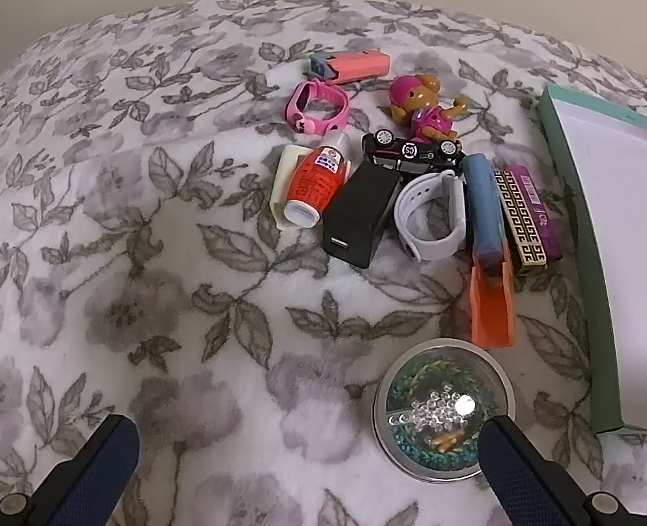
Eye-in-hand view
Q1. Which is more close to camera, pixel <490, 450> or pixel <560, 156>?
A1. Pixel <490, 450>.

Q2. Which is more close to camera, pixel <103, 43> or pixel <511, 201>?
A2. Pixel <511, 201>.

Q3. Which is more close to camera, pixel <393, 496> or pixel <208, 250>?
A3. Pixel <393, 496>.

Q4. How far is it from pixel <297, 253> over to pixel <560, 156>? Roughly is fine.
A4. 22 cm.

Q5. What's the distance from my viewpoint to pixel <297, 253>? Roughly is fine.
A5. 25 cm.

